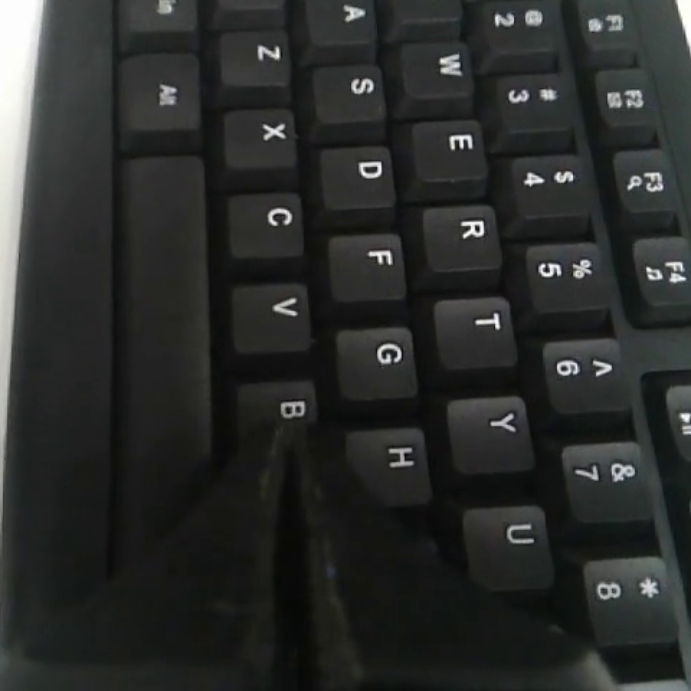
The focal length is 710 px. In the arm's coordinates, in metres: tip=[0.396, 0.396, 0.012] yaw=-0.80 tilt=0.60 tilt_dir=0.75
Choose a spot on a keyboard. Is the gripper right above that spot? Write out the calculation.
Keyboard: pixel (429, 231)
Where the gripper would land: (287, 515)
Error right in the picture ≈ 0.027 m
Error up in the picture ≈ 0.053 m
Picture right, in the arm's axes = (cos(yaw), sin(yaw)) = (cos(-0.80), sin(-0.80)) = (0.697, -0.717)
Picture up, in the arm's axes = (-sin(yaw), cos(yaw)) = (0.717, 0.697)
Move = error right · picture right + error up · picture up = 0.027 · (0.697, -0.717) + 0.053 · (0.717, 0.697) = (0.057, 0.018) m
Goal = tip + move = (0.396, 0.396) + (0.057, 0.018) = (0.453, 0.414) m
Length of the move = √(0.057² + 0.018²) = 0.060 m
Lined up (within 0.02 m)? 0.060 ≥ 0.02, so no
